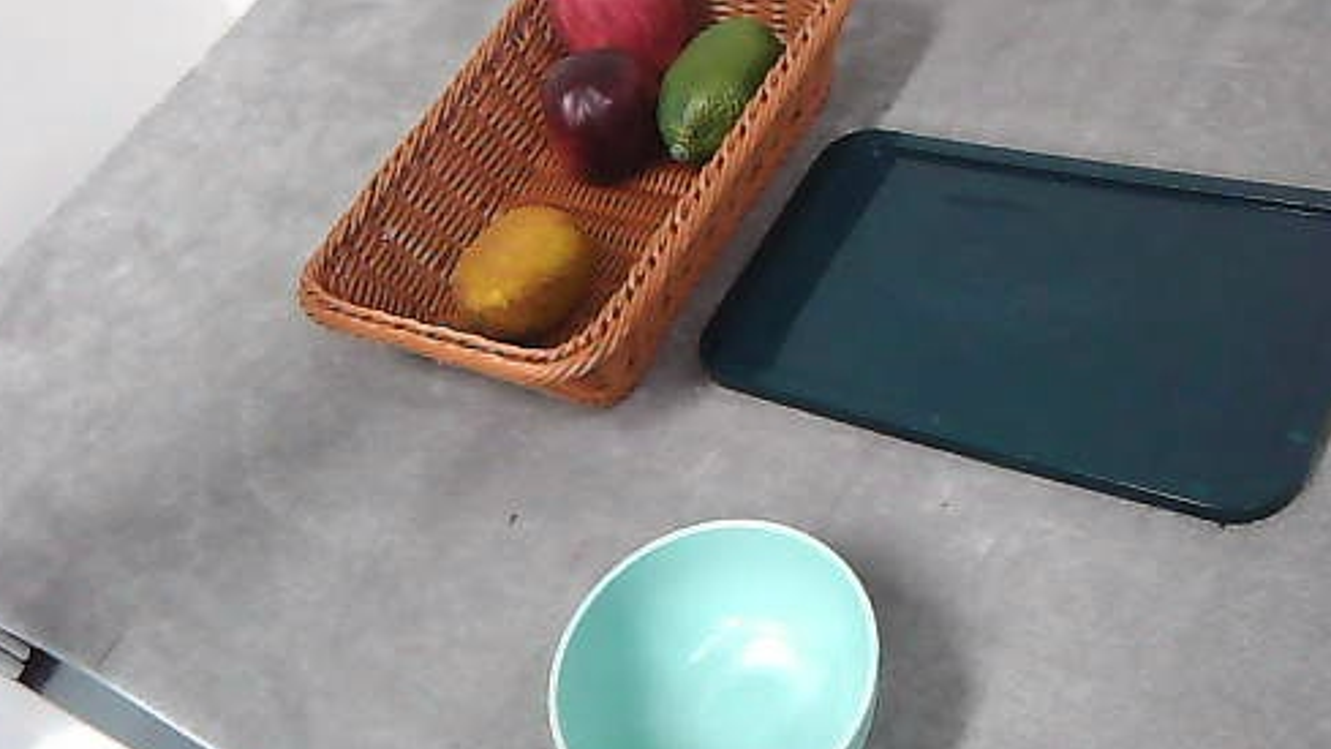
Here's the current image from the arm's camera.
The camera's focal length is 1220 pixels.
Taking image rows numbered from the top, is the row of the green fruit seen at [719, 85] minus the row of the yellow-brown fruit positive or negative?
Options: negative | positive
negative
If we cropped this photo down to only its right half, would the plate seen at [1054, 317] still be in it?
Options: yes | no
yes
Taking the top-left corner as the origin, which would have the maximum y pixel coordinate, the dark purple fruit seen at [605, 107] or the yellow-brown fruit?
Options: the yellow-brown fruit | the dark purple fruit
the yellow-brown fruit
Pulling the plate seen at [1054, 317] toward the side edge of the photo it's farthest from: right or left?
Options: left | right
left
